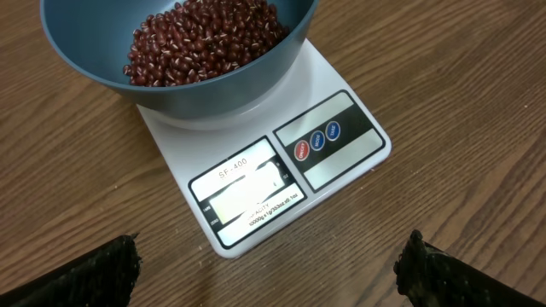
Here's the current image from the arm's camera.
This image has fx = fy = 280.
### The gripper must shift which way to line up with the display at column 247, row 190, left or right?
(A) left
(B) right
(A)

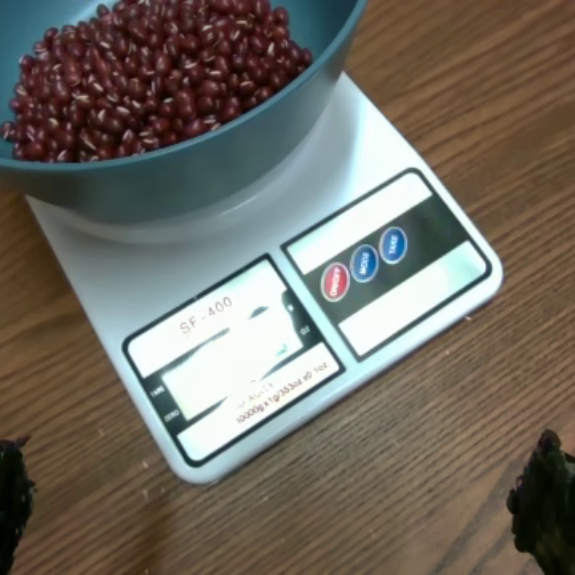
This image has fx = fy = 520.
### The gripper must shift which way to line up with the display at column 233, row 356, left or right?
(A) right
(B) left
(B)

